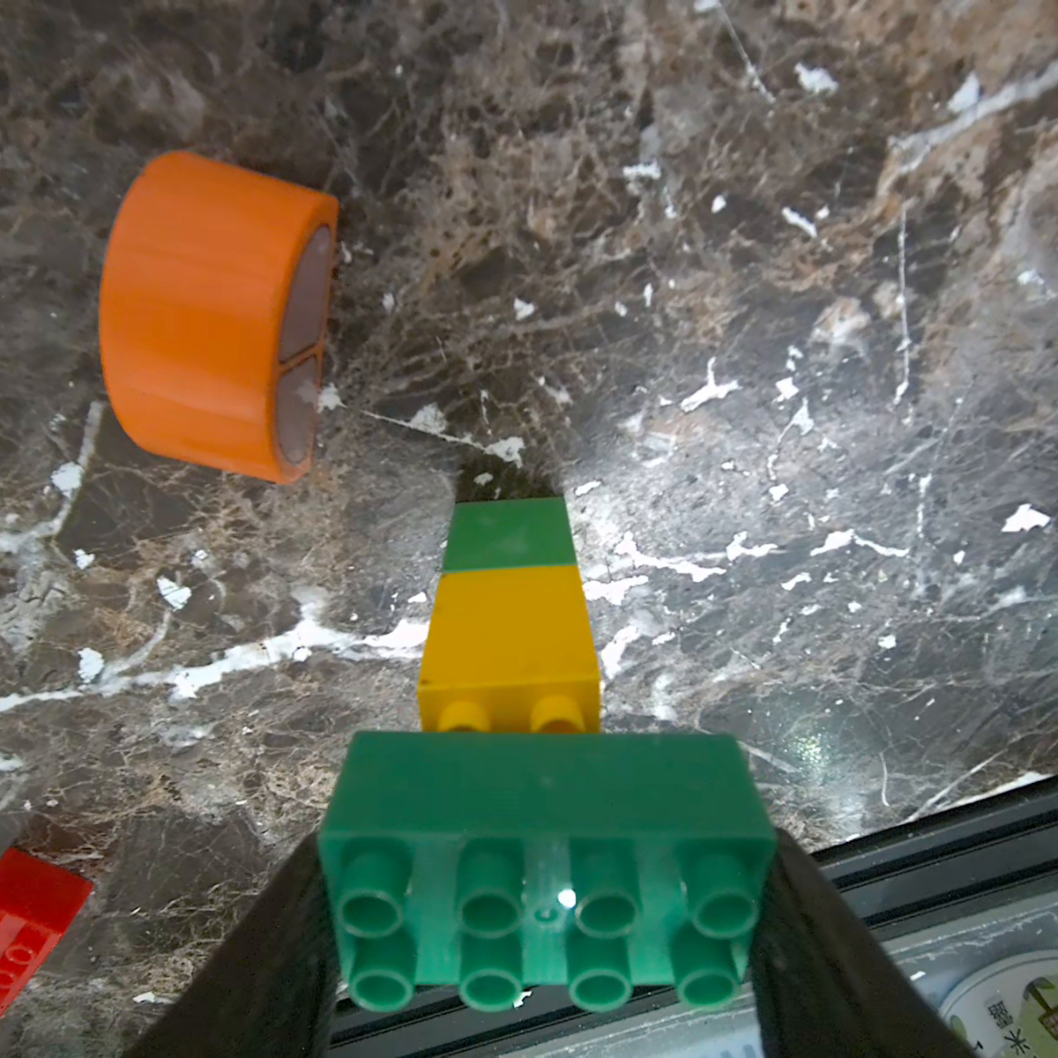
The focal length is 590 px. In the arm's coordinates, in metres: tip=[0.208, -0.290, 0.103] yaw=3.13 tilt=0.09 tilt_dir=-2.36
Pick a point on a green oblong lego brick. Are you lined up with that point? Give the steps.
Green oblong lego brick: at (547, 868)
Spot straight below the gripper: (540, 865)
Gap right in the picture ≈ 0.001 m
Gap up in the picture ≈ 0.012 m
Picture right, in the arm's axes = (cos(yaw), sin(yaw)) = (cos(3.13), sin(3.13)) = (-1.000, 0.012)
Picture up, in the arm's axes = (-sin(yaw), cos(yaw)) = (-0.012, -1.000)
Move = gap right × picture right + gap up × picture up = 0.001 × (-1.000, 0.012) + 0.012 × (-0.012, -1.000) = (-0.001, -0.012) m
New position = tip + move = (0.208, -0.290) + (-0.001, -0.012) = (0.207, -0.302) m
Distance to move = √((-0.001)² + (-0.012)²) = 0.012 m
Lined up (within 0.02 m)? 0.012 < 0.02, so yes
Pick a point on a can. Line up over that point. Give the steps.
Can: at (1047, 1017)
Spot straight below the gripper: (540, 865)
Gap right in the picture ≈ 0.218 m
Gap up in the picture ≈ -0.191 m
Picture right, in the arm's axes = (cos(yaw), sin(yaw)) = (cos(3.13), sin(3.13)) = (-1.000, 0.012)
Picture up, in the arm's axes = (-sin(yaw), cos(yaw)) = (-0.012, -1.000)
Move = gap right × picture right + gap up × picture up = 0.218 × (-1.000, 0.012) + (-0.191) × (-0.012, -1.000) = (-0.216, 0.194) m
New position = tip + move = (0.208, -0.290) + (-0.216, 0.194) = (-0.008, -0.096) m
Distance to move = √((-0.216)² + 0.194²) = 0.290 m
Lined up already (within 0.02 m)? 0.290 ≥ 0.02, so no
